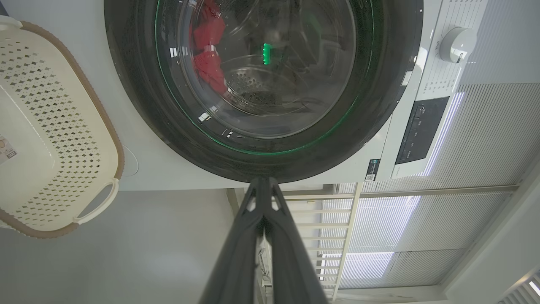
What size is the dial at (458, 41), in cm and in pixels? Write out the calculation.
Real span ≈ 5.9 cm
Opposite edges: (449, 62), (465, 28)
Span in pixels = √((465 - 449)² + (62 - 28)²) = 38 px
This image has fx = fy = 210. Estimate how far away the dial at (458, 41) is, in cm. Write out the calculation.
Depth = focal length × real span / span in pixels = 210 × 5.9 / 38 = 32.6 cm
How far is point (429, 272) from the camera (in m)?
2.261
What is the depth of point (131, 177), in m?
0.481
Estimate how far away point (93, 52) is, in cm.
36.2
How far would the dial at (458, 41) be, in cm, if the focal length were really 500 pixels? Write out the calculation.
Depth = focal length × real span / span in pixels = 500 × 5.9 / 38 = 77.6 cm
